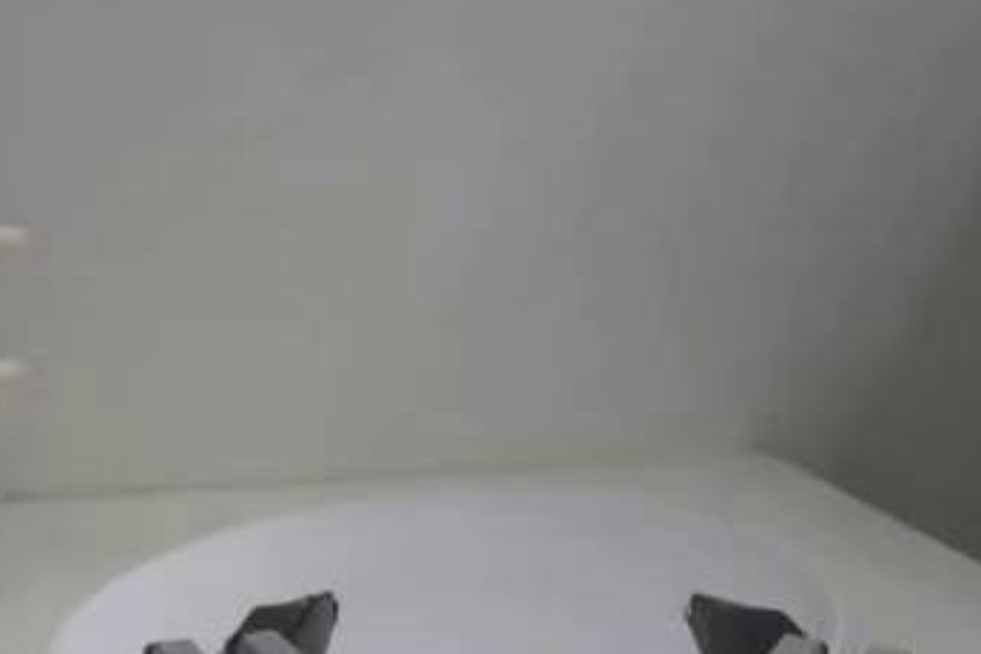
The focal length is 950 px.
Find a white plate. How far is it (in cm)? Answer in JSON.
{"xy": [513, 590], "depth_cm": 45.3}
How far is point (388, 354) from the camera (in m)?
0.72
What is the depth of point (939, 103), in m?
0.71
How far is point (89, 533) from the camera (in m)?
0.62
